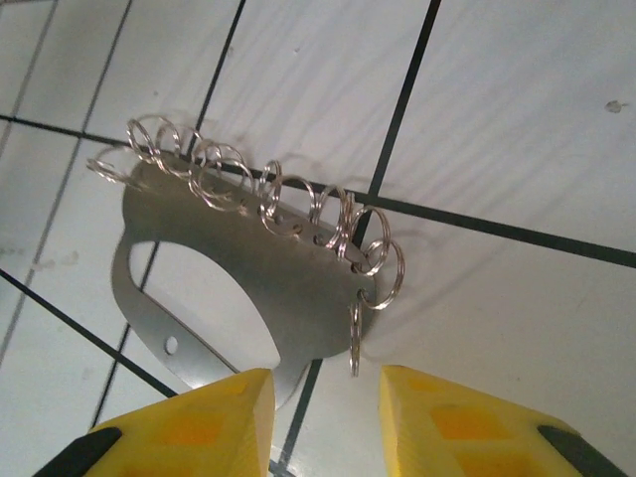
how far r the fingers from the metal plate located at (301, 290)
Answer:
55 millimeters
